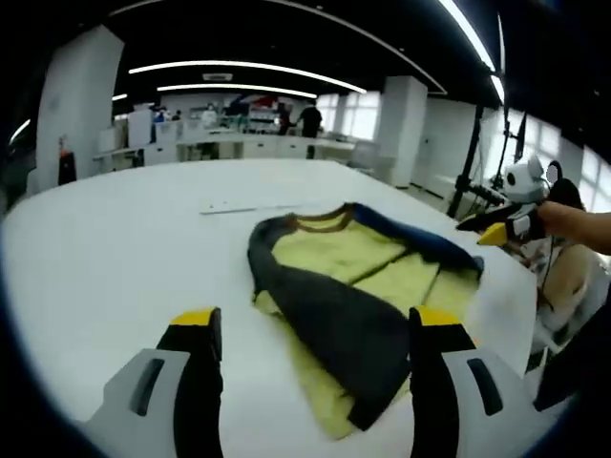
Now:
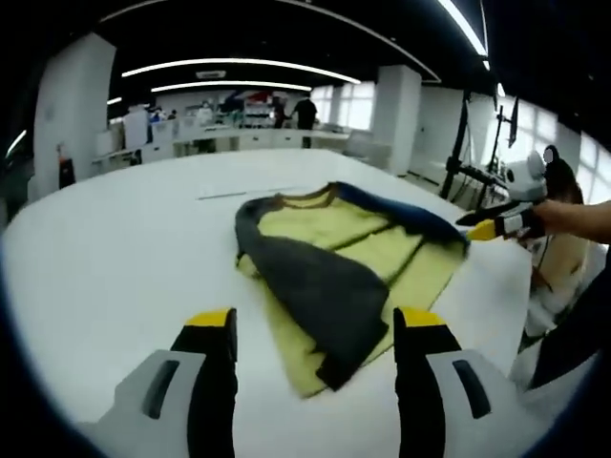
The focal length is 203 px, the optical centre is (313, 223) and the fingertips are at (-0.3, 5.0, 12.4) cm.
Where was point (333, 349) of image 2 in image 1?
[361, 393]
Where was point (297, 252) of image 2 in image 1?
[316, 286]
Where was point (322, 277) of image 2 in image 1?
[345, 314]
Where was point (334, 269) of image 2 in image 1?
[356, 306]
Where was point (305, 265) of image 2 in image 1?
[327, 302]
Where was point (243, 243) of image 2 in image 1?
[259, 274]
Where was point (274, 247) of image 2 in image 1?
[292, 280]
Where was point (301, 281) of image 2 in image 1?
[324, 319]
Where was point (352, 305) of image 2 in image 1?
[378, 347]
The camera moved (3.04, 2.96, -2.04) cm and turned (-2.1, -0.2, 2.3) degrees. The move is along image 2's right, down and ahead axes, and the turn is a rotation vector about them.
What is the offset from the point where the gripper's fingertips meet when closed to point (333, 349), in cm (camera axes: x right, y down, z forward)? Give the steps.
Same point in image 1: (361, 393)
Lens distortion: too large to triangulate
Depth ≈ 14.1 cm
Right of the camera ≈ 1.6 cm
Down from the camera ≈ 10.2 cm
Offset = (right, down, depth) - fingertips = (1.6, 10.2, 14.1) - (-0.3, 5.0, 12.4) = (1.9, 5.2, 1.7) cm
Is that point where the fingertips would close? no
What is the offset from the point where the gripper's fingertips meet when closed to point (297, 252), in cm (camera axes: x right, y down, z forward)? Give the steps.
Same point in image 1: (316, 286)
Lens distortion: too large to triangulate
Depth ≈ 22.8 cm
Right of the camera = (x - centre x) · depth / focal length = (297 - 313) · 22.8 / 203 = -1.8 cm
Down from the camera = (y - centre y) · depth / focal length = (252 - 223) · 22.8 / 203 = 3.3 cm
Offset = (right, down, depth) - fingertips = (-1.8, 3.3, 22.8) - (-0.3, 5.0, 12.4) = (-1.5, -1.7, 10.4) cm
Is that point where the fingertips would close? no
